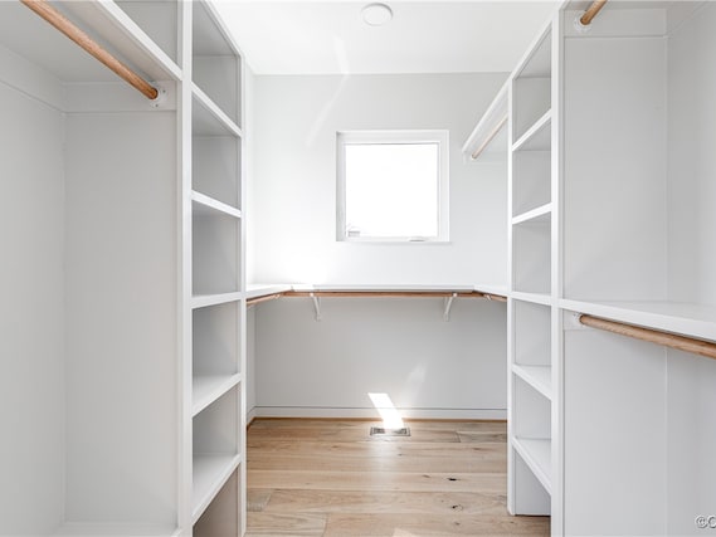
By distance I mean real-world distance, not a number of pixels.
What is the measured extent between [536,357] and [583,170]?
824 mm

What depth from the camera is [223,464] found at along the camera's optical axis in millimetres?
1490

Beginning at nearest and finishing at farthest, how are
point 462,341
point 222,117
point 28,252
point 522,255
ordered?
point 28,252
point 222,117
point 522,255
point 462,341

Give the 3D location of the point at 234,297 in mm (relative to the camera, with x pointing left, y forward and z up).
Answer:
(412, 1499, -97)

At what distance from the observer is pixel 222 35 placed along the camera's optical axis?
1.44 meters

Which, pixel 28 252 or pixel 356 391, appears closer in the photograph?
pixel 28 252

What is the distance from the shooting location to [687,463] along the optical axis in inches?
46.5

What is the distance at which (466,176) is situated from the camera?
9.32 feet

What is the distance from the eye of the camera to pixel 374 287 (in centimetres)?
240

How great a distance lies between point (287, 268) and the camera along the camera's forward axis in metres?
2.88

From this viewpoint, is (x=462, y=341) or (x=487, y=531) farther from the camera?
(x=462, y=341)

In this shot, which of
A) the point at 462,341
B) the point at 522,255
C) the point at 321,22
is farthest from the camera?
the point at 462,341

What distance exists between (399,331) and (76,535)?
2.04 m

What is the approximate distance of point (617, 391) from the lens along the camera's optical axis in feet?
4.04

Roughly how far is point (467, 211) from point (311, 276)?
1092 millimetres

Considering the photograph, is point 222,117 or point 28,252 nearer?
point 28,252

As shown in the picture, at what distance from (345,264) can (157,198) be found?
5.97 ft

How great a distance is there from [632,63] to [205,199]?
51.0 inches

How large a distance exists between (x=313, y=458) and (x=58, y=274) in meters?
1.60

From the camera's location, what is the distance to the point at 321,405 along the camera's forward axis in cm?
290

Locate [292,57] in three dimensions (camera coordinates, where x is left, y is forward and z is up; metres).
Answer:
(0.39, 2.66, 1.26)

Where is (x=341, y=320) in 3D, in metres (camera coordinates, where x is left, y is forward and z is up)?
(0.11, 2.90, -0.34)

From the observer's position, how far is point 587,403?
1.24 metres
